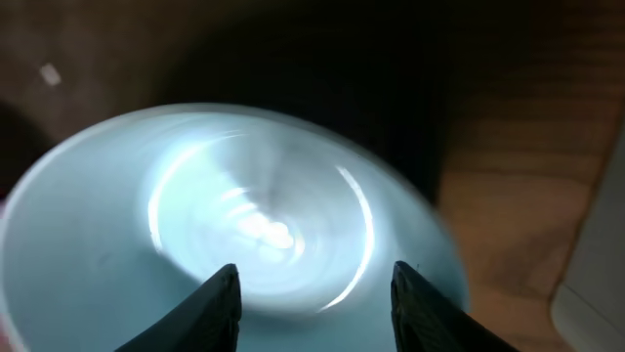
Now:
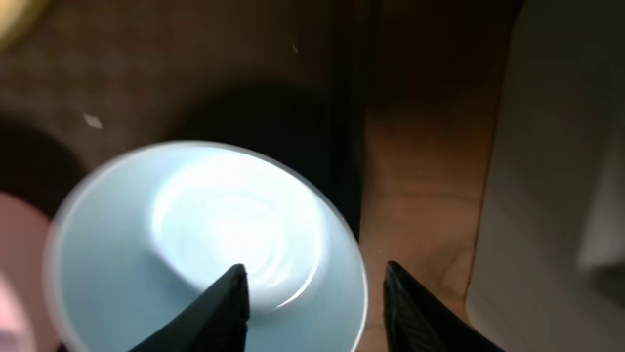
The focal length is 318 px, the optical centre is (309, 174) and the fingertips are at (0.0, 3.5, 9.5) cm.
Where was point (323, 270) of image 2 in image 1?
[375, 269]
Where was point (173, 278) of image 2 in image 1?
[180, 277]
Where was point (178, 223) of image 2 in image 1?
[182, 213]
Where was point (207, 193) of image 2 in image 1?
[220, 173]
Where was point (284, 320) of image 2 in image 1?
[324, 325]
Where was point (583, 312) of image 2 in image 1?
out of view
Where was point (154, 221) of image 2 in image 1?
[148, 210]
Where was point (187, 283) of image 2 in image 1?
[196, 282]
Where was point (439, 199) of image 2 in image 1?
[537, 177]
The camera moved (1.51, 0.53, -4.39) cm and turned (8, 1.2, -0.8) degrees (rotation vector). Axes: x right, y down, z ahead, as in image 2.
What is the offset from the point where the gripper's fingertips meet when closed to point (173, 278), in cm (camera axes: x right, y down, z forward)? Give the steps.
In image 1: (180, 277)
Lens distortion: small
Without the rotation = (180, 277) rotated by (-8, -1.2, 0.8) degrees = (163, 328)
Shift in y = 328 - 278 = 50 px
Pixels from centre = 328 - 174 = 154 px
Depth = (focal length * move down - pixels from centre * move ahead) / shift = (318 * 0.53 - 154 * (-4.39)) / 50 = (168.54 - (-676.06)) / 50 = 844.6 / 50 = 16.9 cm
Right of the camera = (x - centre x) * depth / focal length = (173 - 309) * 16.9 / 318 = -7.2 cm
Down from the camera = (y - centre y) * depth / focal length = (278 - 174) * 16.9 / 318 = 5.5 cm
From the fingertips = (right, down, depth) - fingertips = (-7.2, 5.5, 16.9) - (0.0, 3.5, 9.5) = (-7.2, 2.0, 7.4) cm
Would the fingertips close on that exact spot? no
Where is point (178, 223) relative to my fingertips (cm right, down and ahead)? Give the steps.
In image 1: (182, 213)
Lens distortion: small
Without the rotation = (182, 213) rotated by (-8, -1.2, 0.8) degrees = (170, 258)
Shift in y = 258 - 223 = 35 px
Pixels from centre = 258 - 174 = 84 px
Depth = (focal length * move down - pixels from centre * move ahead) / shift = (318 * 0.53 - 84 * (-4.39)) / 35 = (168.54 - (-368.76)) / 35 = 537.3 / 35 = 15.4 cm
Right of the camera = (x - centre x) * depth / focal length = (178 - 309) * 15.4 / 318 = -6.3 cm
Down from the camera = (y - centre y) * depth / focal length = (223 - 174) * 15.4 / 318 = 2.4 cm
From the fingertips = (right, down, depth) - fingertips = (-6.3, 2.4, 15.4) - (0.0, 3.5, 9.5) = (-6.3, -1.1, 5.9) cm
Would the fingertips close on that exact spot? no
